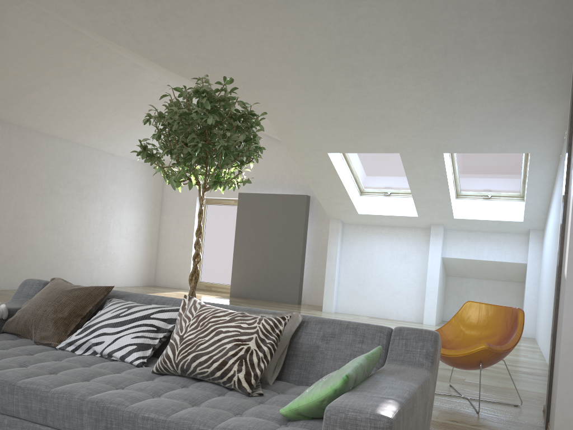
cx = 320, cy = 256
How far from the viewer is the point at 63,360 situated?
2.26m

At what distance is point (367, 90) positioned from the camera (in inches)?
226

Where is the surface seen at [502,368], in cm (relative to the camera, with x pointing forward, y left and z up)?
(511, -187, -115)

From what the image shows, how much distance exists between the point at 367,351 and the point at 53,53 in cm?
686

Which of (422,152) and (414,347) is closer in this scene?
(414,347)

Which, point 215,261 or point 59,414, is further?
point 215,261

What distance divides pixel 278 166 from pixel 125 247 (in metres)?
3.77

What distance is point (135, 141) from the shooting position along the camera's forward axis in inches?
395

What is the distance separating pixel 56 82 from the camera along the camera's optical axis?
24.6 feet

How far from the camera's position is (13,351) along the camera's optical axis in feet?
7.61

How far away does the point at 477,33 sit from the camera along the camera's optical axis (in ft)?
15.3

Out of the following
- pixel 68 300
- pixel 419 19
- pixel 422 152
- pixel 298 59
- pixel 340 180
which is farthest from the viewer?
pixel 340 180

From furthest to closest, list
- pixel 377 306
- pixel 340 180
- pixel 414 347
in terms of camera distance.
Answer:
pixel 377 306, pixel 340 180, pixel 414 347

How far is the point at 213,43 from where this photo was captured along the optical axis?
5.55m

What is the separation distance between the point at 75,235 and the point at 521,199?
8.10m

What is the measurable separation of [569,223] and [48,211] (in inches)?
348

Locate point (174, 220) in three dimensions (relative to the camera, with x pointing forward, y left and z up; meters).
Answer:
(11.67, 3.44, 0.83)

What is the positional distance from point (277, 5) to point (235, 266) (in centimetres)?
653

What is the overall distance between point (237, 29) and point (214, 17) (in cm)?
26

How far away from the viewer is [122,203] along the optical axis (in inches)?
419

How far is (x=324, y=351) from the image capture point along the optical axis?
2.23 metres

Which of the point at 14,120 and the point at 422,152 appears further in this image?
the point at 14,120

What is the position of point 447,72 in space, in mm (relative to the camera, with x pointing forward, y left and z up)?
(5201, -1331, 1923)
